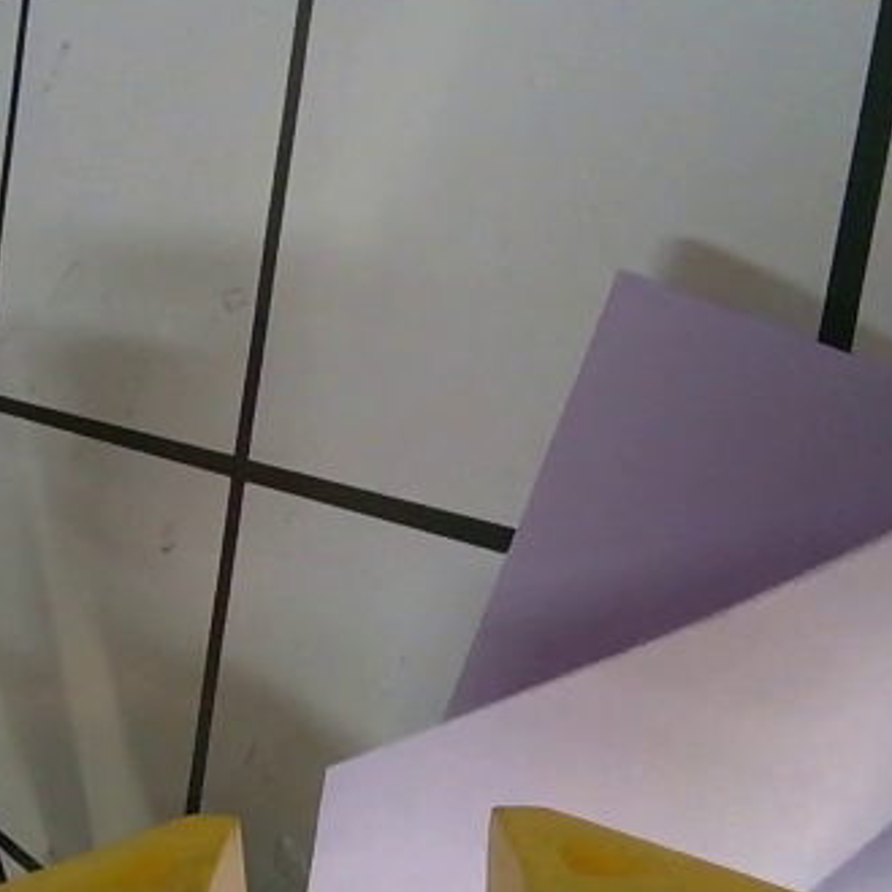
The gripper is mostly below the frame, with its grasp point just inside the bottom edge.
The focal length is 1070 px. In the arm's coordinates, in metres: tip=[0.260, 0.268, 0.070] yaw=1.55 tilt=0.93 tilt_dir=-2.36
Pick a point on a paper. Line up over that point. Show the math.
Paper: at (763, 738)
Going straight down, the gripper lands at: (655, 787)
Gap right in the picture ≈ 0.013 m
Gap up in the picture ≈ 0.006 m
Picture right, in the arm's axes = (cos(yaw), sin(yaw)) = (cos(1.55), sin(1.55)) = (0.021, 1.000)
Picture up, in the arm's axes = (-sin(yaw), cos(yaw)) = (-1.000, 0.021)
Move = gap right × picture right + gap up × picture up = 0.013 × (0.021, 1.000) + 0.006 × (-1.000, 0.021) = (-0.006, 0.013) m
Target = tip + move = (0.260, 0.268) + (-0.006, 0.013) = (0.254, 0.281) m
Length of the move = √((-0.006)² + 0.013²) = 0.014 m
Already lined up (within 0.02 m)? 0.014 < 0.02, so yes
